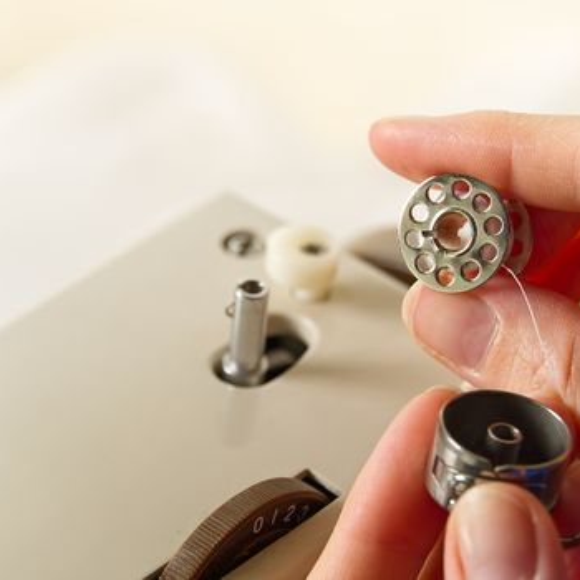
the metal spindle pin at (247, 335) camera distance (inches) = 16
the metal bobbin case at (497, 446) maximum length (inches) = 1
